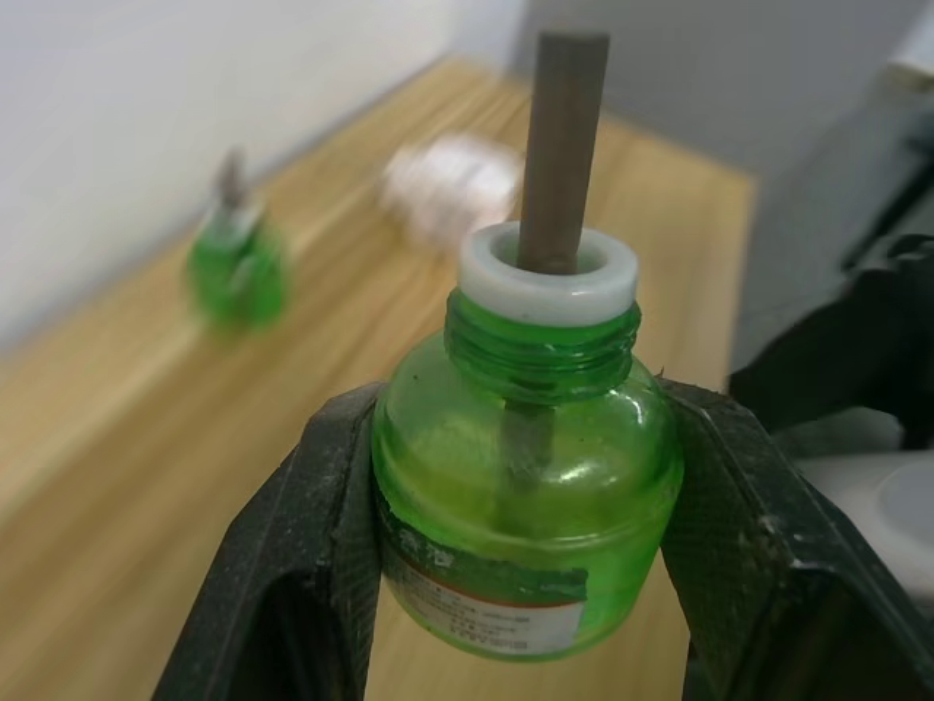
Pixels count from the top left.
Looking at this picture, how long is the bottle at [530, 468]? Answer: I make the bottle at [530, 468] about 2.3 in.
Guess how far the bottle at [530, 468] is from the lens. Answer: Estimated at 2.7 in.
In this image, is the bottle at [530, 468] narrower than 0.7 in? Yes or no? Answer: no
